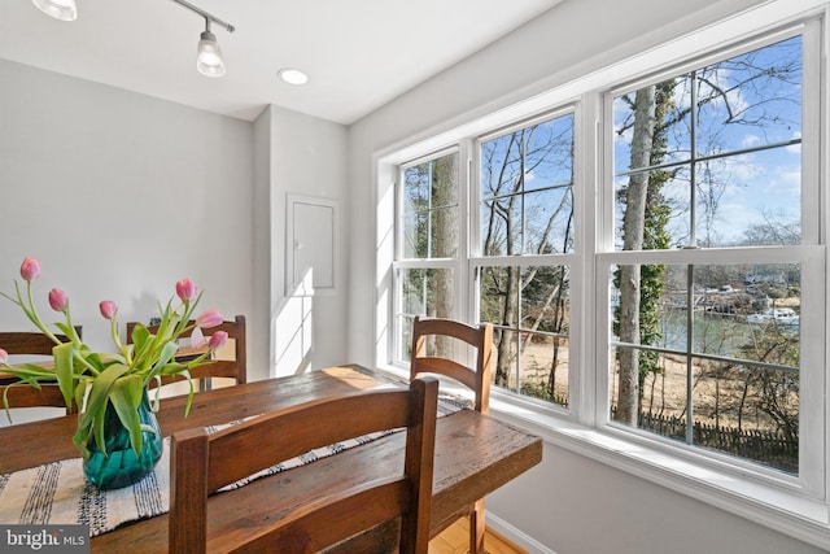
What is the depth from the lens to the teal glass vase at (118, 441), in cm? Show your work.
Edges: (109, 402), (109, 490)
Real size across the line of sight ≈ 19.7 cm
Apparent size = 490 - 402 = 88 px
Focal length ≈ 370 px
Distance = focal length × real size / apparent size = 370 × 19.7 / 88 = 82.8 cm
